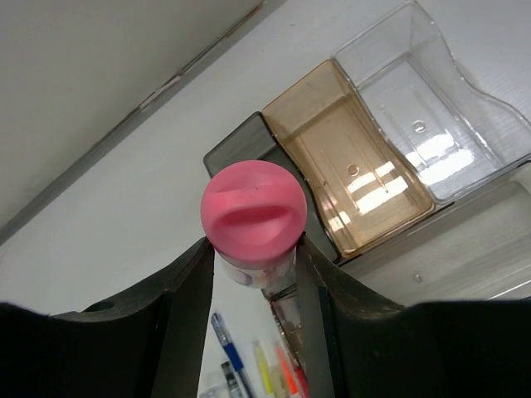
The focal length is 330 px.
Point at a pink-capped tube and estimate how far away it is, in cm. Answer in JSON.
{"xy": [253, 202], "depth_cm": 12.4}
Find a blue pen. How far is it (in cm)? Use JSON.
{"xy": [218, 325], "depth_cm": 10.5}
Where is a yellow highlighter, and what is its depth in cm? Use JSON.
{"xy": [259, 352], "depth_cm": 34.6}
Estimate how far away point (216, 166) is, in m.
0.33
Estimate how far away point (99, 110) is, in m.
0.47
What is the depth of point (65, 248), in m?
0.52
